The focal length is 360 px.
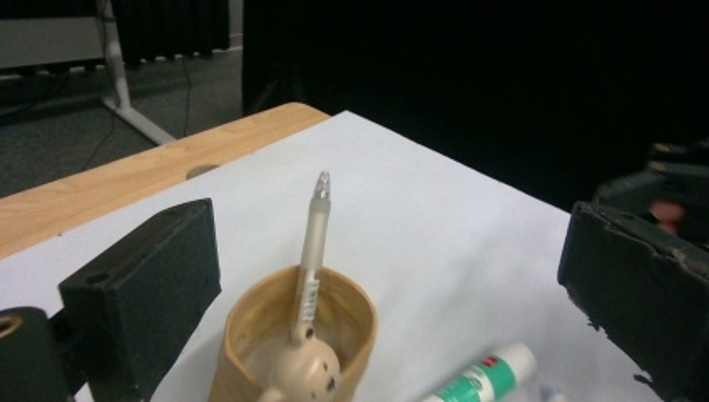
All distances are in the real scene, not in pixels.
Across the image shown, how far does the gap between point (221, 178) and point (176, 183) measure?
5.3cm

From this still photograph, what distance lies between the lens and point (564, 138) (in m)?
0.71

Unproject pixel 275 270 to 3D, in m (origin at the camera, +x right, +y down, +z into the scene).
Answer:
(-0.064, 0.056, 0.294)

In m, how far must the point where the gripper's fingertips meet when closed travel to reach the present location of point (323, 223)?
0.09

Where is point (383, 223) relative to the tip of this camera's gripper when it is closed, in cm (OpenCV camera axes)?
(2.0, 1.5, 25.5)

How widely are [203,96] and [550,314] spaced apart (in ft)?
6.34

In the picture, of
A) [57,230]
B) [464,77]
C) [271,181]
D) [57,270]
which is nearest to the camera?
[57,270]

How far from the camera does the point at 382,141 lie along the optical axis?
511mm

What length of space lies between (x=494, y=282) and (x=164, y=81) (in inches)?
81.69

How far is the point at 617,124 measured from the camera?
0.65 meters

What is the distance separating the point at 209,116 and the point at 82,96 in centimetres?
56.1

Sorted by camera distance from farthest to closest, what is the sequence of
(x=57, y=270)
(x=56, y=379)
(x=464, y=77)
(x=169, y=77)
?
(x=169, y=77) > (x=464, y=77) > (x=57, y=270) > (x=56, y=379)

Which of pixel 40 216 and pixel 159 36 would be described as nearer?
pixel 40 216

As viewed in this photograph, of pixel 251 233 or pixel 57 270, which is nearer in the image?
pixel 57 270

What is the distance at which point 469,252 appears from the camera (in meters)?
0.36

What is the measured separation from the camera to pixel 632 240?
0.07 m

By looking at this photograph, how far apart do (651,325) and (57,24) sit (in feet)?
5.80

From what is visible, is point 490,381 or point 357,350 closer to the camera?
point 357,350

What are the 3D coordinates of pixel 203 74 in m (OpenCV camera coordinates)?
(-0.870, -0.731, 2.080)

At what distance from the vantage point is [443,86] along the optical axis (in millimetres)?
867

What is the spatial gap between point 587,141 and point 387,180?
483 millimetres

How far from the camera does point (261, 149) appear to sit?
432 mm

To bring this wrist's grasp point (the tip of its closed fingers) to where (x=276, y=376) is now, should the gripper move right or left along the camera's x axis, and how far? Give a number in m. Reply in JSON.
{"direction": "left", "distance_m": 0.038}

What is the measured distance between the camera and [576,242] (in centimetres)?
8.3

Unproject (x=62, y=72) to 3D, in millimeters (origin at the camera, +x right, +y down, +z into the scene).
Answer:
(-1386, -612, 1711)

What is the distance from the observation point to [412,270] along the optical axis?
12.82 inches

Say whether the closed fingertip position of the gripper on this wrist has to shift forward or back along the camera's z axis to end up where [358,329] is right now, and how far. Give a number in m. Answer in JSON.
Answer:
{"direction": "forward", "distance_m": 0.085}
